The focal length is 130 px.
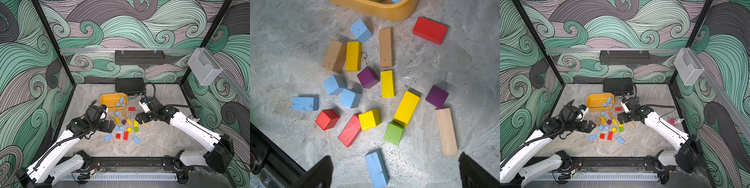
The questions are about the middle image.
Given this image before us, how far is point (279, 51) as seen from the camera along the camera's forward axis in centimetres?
37.7

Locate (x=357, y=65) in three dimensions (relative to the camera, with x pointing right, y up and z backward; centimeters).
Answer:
(-3.5, 5.7, -28.1)

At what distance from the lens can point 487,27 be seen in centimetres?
20.7

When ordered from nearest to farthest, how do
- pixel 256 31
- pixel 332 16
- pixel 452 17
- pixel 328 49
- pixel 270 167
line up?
pixel 452 17 → pixel 328 49 → pixel 332 16 → pixel 270 167 → pixel 256 31

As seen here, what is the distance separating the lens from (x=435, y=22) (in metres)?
0.23

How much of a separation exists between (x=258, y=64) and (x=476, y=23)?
54.3cm

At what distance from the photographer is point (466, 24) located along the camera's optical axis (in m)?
0.22

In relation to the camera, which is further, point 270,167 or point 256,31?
point 256,31

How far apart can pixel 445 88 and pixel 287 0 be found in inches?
18.07

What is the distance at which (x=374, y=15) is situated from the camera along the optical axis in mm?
287

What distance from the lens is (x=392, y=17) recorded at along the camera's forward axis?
0.25m

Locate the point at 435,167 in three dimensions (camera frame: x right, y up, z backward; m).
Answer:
(0.113, -0.128, -0.231)

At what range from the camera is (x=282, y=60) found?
373mm

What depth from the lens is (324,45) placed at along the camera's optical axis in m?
0.33

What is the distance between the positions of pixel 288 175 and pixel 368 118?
25.5 centimetres

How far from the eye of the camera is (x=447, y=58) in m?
0.23

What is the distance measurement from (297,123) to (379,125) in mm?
207

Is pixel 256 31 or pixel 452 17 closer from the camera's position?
pixel 452 17

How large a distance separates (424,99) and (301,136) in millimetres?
300

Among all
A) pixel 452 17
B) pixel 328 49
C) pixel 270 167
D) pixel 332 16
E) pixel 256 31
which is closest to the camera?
pixel 452 17

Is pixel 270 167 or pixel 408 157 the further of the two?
pixel 270 167

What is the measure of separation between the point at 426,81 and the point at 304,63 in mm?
302

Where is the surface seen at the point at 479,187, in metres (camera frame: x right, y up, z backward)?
(0.059, -0.049, -0.066)
